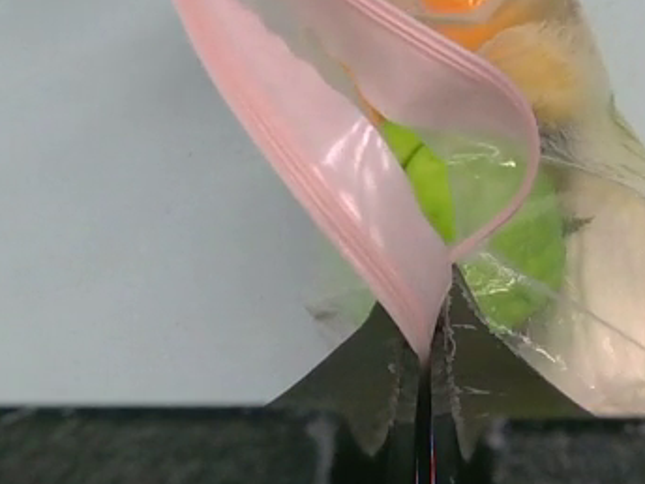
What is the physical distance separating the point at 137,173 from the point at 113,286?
74mm

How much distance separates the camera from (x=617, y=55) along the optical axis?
0.378m

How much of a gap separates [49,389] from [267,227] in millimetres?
187

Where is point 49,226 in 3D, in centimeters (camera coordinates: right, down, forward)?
(-17.9, -1.2, 51.9)

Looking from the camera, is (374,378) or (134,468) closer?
(134,468)

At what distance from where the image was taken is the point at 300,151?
0.387 ft

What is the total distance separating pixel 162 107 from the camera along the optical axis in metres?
0.488

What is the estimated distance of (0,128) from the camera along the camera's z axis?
0.538m

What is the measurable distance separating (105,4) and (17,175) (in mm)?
130

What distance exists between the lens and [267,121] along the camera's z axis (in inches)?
4.79

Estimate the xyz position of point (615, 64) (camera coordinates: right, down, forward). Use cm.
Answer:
(16.0, -9.7, 37.9)

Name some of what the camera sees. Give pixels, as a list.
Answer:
- pink zipper (299, 72)
- green ball (490, 216)

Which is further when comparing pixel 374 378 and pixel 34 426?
pixel 374 378

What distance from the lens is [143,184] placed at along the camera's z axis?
0.492m

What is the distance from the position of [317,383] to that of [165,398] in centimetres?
40.9

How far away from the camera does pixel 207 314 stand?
1.546ft

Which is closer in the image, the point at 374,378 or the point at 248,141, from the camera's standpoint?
the point at 374,378

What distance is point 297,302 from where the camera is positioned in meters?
0.448
